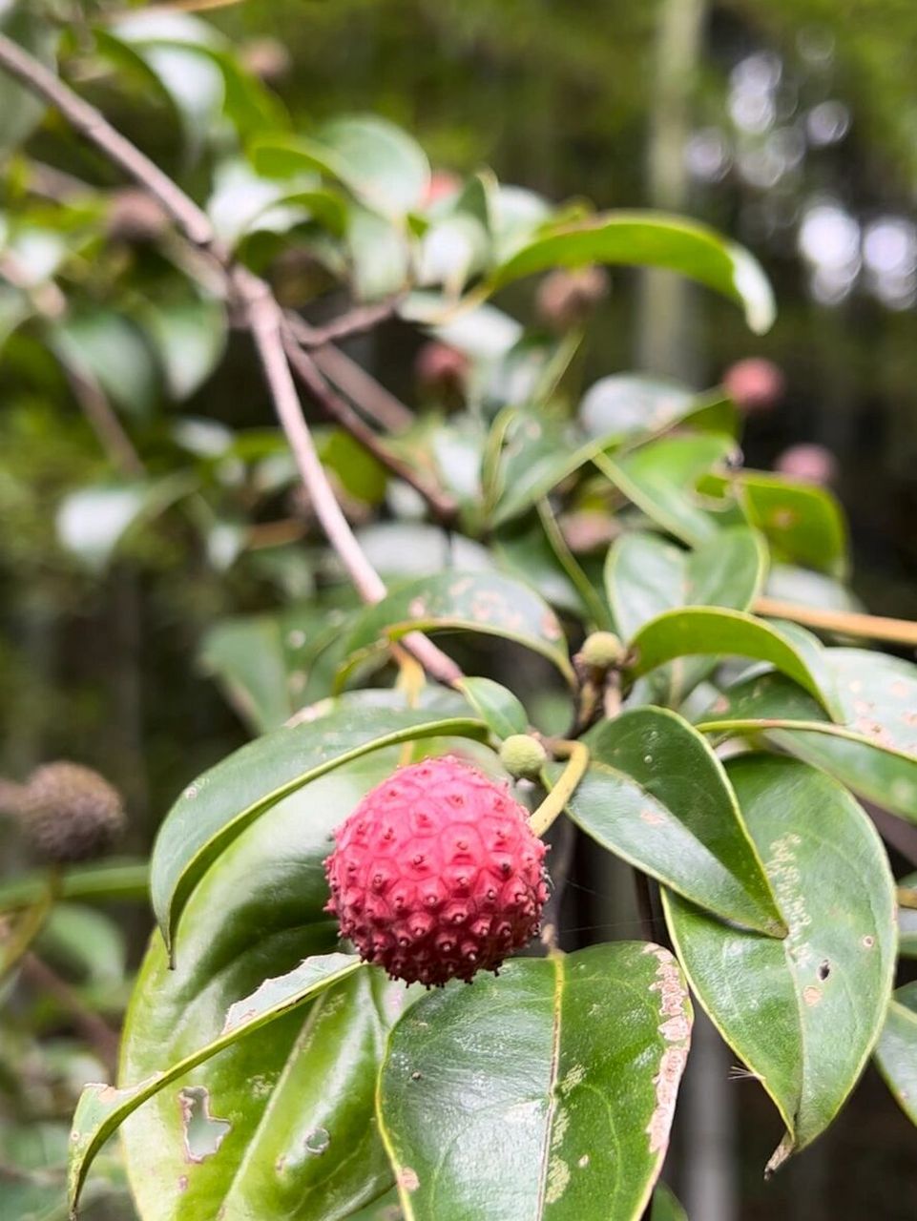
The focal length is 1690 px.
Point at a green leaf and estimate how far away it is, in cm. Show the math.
Position in the image: (821, 953)
Edge pixels: (799, 762), (799, 1147)
Apparent span = 1147 - 762 = 385 px
True span ≈ 4.1 cm
Depth = focal length · true span / apparent span = 1690 · 4.1 / 385 = 18.0 cm
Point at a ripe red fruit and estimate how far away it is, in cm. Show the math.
Position in the image: (437, 875)
Edge pixels: (420, 982), (457, 759)
Apparent span = √((457 - 420)² + (982 - 759)²) = 226 px
True span ≈ 2.4 cm
Depth = focal length · true span / apparent span = 1690 · 2.4 / 226 = 17.9 cm
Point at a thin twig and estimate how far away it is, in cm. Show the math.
Position in the image: (314, 470)
Edge pixels: (237, 269), (446, 683)
Apparent span = √((446 - 237)² + (683 - 269)²) = 464 px
True span ≈ 7.3 cm
Depth = focal length · true span / apparent span = 1690 · 7.3 / 464 = 26.6 cm
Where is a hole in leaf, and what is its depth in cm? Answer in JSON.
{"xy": [200, 1124], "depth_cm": 19.1}
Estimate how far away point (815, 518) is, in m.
0.286
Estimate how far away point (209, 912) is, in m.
0.203
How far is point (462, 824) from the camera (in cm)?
18.0
